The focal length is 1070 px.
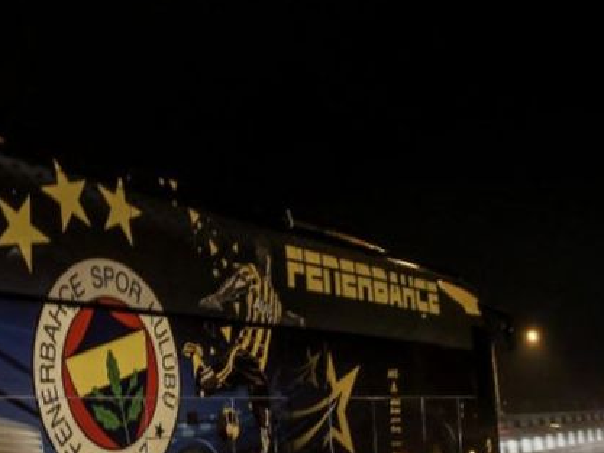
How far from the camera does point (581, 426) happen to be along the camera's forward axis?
1679 inches

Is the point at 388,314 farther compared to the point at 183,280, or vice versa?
the point at 388,314

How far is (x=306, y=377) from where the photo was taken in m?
12.2

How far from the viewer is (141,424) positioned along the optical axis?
9.20 meters

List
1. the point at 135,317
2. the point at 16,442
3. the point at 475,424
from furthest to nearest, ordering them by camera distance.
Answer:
the point at 475,424 → the point at 135,317 → the point at 16,442

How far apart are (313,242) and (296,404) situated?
2063 mm

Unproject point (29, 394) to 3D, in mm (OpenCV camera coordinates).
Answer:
(-2071, 1277, 8049)

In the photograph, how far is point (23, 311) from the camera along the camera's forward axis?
8.11 m

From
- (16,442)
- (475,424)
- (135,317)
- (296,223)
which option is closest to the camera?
(16,442)

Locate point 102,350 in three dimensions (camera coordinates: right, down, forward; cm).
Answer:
(-166, 103, 882)

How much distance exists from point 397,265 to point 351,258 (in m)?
1.54

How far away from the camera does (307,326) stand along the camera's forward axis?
485 inches

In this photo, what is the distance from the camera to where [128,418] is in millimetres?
9039

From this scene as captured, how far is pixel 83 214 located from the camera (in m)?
8.91

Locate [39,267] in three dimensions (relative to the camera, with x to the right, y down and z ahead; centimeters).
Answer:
(-205, 32, 830)

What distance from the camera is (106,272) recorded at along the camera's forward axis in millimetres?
9060

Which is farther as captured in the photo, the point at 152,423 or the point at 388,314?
the point at 388,314

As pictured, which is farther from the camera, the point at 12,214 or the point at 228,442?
the point at 228,442

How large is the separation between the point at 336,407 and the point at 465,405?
4.37 meters

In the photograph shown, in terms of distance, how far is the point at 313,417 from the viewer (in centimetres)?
1224

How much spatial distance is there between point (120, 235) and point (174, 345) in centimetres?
121

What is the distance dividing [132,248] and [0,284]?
1.74 m

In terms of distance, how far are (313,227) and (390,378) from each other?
2419mm
